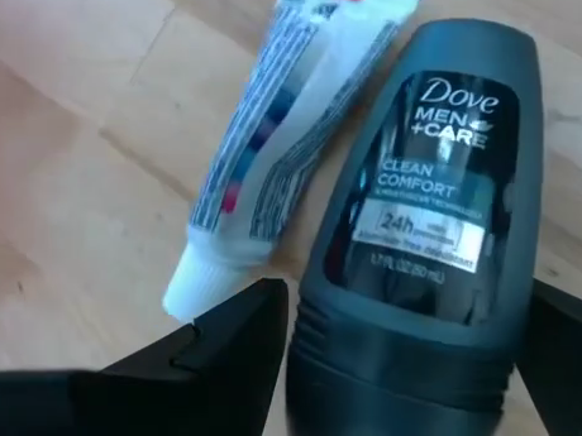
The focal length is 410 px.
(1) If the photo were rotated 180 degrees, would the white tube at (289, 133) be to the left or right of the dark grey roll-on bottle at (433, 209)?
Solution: Right.
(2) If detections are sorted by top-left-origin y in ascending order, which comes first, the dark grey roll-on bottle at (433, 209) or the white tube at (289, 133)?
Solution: The white tube.
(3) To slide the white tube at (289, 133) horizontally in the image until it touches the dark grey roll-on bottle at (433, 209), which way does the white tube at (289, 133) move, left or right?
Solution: Right.
